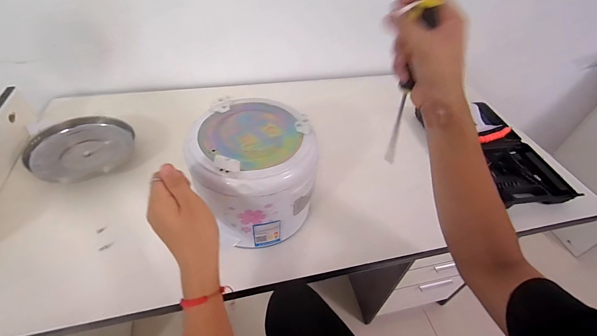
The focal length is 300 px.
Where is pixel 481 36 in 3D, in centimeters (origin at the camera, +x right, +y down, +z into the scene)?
(96.1, -68.8, 157.2)

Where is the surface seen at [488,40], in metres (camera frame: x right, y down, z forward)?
(0.968, -0.651, 1.527)

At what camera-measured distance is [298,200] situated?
0.477 metres

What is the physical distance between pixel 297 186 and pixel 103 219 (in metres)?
0.354

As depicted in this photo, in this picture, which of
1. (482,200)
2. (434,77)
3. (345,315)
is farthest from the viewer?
(345,315)

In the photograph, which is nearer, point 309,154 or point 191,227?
point 191,227

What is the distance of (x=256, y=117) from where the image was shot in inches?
19.05

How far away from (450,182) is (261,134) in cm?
27.4

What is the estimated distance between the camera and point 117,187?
56.5cm

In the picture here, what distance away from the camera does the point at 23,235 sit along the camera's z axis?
49.8 centimetres

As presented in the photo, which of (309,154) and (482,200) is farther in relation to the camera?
(309,154)

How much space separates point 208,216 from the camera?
359 millimetres

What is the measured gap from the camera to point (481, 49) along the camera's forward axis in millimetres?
1576

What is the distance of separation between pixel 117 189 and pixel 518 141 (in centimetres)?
87.9

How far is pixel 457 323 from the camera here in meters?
1.064

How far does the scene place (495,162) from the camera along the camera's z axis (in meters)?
0.683

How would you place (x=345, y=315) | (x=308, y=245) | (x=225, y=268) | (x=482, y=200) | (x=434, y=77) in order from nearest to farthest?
(x=434, y=77), (x=482, y=200), (x=225, y=268), (x=308, y=245), (x=345, y=315)

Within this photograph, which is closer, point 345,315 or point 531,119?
point 345,315

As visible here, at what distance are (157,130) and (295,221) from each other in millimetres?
379

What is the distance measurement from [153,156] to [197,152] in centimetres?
24.7

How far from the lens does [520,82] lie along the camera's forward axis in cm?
148.1

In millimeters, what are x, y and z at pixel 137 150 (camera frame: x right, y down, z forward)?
(-341, -37, 636)

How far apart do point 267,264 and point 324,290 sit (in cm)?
67.9
